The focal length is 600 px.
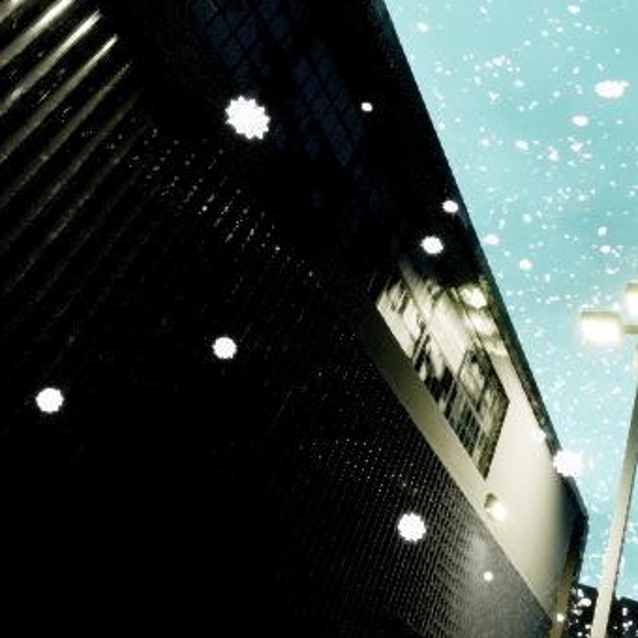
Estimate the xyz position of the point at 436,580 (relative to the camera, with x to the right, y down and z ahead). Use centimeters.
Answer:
(161, 356, 832)

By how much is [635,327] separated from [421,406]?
5.99 meters

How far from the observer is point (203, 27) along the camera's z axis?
15.1ft

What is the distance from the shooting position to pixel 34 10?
3401 mm

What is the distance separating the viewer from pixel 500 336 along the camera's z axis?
9704 millimetres

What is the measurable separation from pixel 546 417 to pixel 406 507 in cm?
522

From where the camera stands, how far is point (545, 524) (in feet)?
40.6

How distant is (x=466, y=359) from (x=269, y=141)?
17.1 feet

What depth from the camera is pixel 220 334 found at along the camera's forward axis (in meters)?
4.76

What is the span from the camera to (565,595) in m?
13.5

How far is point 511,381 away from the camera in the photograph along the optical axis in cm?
1026

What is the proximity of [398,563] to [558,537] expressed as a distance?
24.3ft

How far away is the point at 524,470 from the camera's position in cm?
1111

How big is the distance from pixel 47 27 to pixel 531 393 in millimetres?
9625

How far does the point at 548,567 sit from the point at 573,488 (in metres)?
1.82

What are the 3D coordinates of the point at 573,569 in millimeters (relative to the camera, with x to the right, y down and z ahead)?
(5732, 5623, 13763)

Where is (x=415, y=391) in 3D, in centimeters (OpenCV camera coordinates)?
(120, 89, 749)

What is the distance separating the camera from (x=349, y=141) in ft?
20.5
